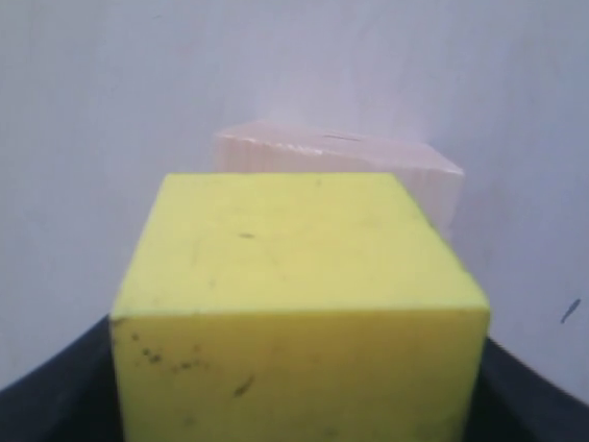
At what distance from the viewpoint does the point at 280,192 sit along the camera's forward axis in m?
0.106

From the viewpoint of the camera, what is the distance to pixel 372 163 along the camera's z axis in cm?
15.3

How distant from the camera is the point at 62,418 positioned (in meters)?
0.064

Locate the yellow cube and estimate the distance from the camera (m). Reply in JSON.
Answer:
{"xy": [300, 316], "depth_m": 0.068}

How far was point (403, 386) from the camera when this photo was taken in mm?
74

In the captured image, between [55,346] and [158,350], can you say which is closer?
[158,350]

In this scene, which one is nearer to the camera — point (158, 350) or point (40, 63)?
point (158, 350)

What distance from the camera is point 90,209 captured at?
251 mm

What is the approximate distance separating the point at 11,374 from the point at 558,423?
0.287 metres

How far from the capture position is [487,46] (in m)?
0.215

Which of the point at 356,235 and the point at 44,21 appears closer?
the point at 356,235

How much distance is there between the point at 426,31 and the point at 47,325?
234mm

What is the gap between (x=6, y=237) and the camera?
0.259m

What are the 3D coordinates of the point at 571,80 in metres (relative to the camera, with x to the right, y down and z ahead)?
(0.116, -0.059, 0.216)

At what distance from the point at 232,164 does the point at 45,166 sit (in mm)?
137

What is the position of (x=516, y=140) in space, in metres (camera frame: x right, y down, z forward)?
(0.096, -0.035, 0.224)

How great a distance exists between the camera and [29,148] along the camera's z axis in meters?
0.246

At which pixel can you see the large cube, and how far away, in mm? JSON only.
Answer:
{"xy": [300, 285], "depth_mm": 74}

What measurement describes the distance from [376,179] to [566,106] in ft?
0.479
